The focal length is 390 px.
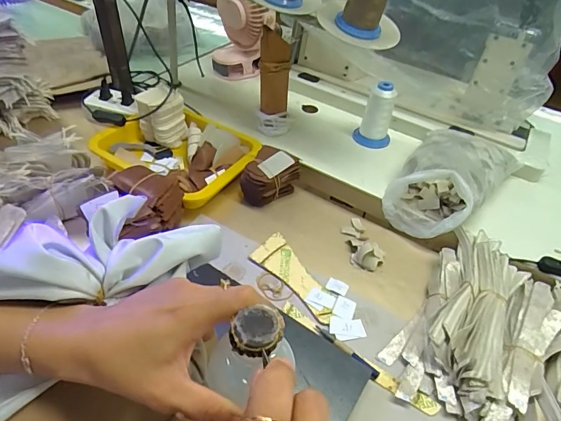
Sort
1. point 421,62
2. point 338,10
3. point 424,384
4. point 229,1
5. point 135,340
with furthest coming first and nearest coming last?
point 421,62
point 229,1
point 338,10
point 424,384
point 135,340

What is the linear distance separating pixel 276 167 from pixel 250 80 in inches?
14.25

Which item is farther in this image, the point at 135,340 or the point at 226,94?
the point at 226,94

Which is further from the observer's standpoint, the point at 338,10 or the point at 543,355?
the point at 338,10

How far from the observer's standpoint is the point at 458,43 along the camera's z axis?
950 millimetres

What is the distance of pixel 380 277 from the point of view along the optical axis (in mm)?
550

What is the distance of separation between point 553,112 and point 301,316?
2.534 feet

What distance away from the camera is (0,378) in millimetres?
270

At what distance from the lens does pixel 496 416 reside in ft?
1.304

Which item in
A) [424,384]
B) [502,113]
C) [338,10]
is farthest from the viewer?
[502,113]

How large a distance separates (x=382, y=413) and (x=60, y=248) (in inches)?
14.01

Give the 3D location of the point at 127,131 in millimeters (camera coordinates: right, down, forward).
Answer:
(-283, -146, 718)

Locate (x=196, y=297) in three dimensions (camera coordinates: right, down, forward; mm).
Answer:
(-55, 57, 253)

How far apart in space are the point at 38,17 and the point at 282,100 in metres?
0.897

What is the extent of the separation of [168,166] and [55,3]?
825mm

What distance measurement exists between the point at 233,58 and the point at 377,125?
0.373 m

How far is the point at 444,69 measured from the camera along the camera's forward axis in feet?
3.294

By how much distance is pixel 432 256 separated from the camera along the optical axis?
0.589 meters

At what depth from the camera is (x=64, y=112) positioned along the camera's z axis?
0.783 m

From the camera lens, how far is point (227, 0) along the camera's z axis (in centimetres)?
82.0

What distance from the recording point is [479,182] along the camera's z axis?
22.13 inches

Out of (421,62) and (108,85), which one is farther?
(421,62)

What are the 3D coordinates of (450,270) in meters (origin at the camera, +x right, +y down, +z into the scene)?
(0.232, 0.083, 0.531)
